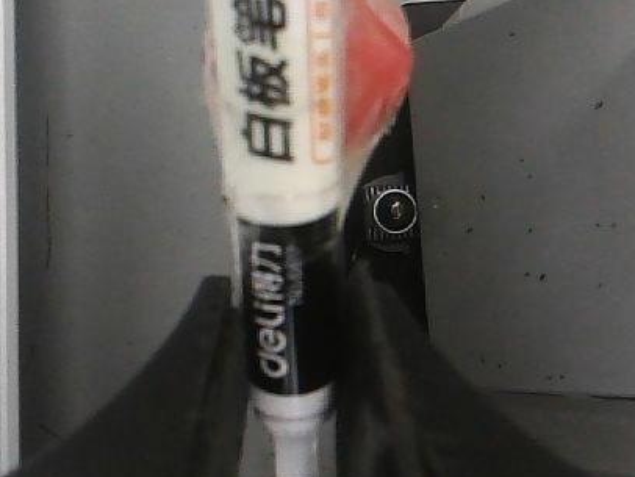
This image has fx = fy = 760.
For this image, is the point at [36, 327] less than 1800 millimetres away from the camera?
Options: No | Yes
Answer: Yes
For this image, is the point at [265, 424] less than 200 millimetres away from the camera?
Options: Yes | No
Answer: Yes
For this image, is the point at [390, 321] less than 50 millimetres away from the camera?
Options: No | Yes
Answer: No
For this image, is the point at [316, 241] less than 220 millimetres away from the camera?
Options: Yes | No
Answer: Yes
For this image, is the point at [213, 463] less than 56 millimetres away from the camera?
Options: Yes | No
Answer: No
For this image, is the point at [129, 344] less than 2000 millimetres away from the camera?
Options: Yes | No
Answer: Yes
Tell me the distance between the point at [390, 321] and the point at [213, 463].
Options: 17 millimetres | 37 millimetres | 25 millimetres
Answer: 37 millimetres
